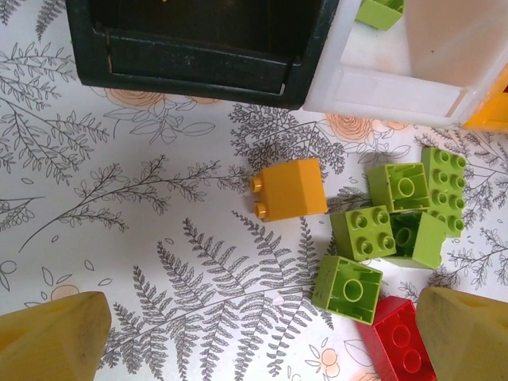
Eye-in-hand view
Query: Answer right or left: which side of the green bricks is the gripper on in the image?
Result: Left
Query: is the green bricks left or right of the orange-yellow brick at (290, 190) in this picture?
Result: Right
